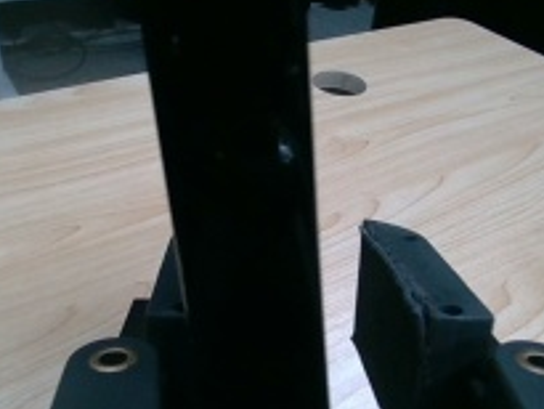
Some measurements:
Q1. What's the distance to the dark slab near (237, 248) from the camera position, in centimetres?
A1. 6.2 cm, roughly.

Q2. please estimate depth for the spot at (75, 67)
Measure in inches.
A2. It's about 72.7 in away.

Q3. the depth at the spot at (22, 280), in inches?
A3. Looks like 11.8 in.

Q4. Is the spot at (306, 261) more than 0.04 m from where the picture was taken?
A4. yes

